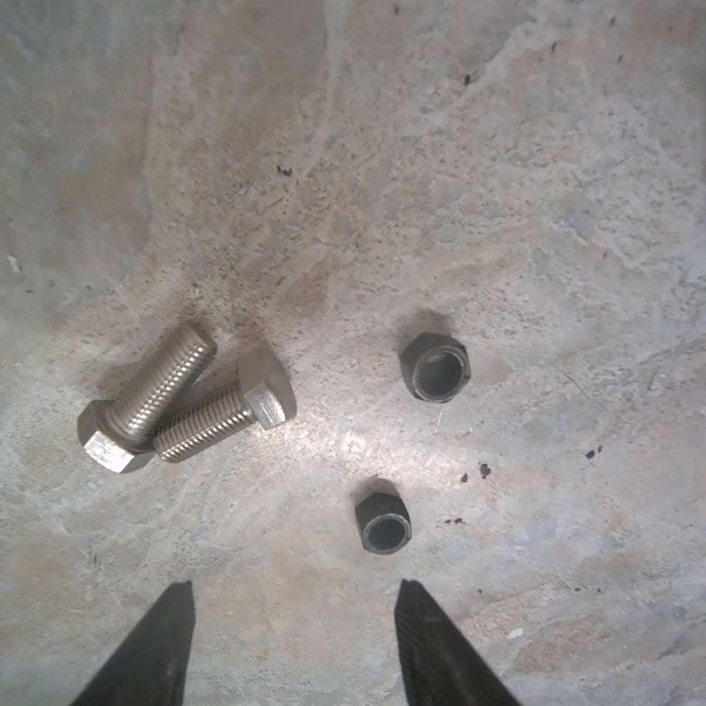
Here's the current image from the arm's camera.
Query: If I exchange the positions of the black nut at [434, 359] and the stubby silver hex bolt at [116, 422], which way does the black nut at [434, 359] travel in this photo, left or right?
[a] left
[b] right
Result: [a]
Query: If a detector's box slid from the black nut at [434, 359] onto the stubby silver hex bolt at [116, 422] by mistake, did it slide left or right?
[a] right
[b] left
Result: [b]
